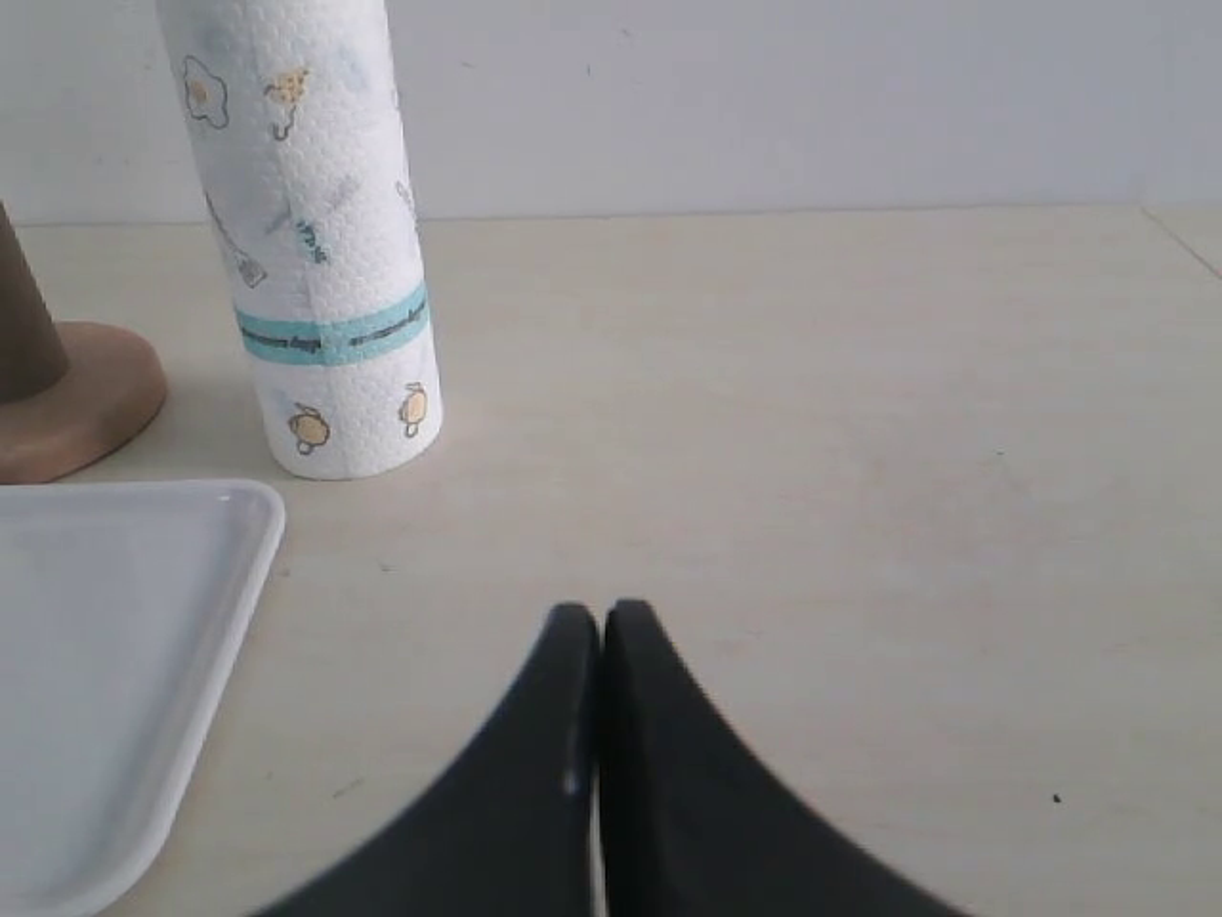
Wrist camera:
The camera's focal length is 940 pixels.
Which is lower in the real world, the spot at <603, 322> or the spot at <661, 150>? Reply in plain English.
Of the spot at <603, 322> and the spot at <661, 150>, the spot at <603, 322> is lower.
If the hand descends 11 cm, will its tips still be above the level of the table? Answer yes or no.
Yes.
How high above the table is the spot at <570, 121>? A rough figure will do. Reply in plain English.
Relative to the table, the height of the spot at <570, 121> is 7 cm.
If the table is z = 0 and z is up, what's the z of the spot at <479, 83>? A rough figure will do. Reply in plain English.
The spot at <479, 83> is 9 cm above the table.
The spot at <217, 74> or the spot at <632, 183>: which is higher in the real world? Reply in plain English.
The one that's higher is the spot at <217, 74>.
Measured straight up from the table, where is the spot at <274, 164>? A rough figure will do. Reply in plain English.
The spot at <274, 164> is 15 cm above the table.
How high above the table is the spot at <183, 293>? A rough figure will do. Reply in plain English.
The spot at <183, 293> is 0 cm above the table.
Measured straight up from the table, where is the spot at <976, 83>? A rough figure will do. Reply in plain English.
Measured up from the table, the spot at <976, 83> is at 9 cm.
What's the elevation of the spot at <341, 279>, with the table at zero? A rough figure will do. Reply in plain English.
The spot at <341, 279> is 10 cm above the table.
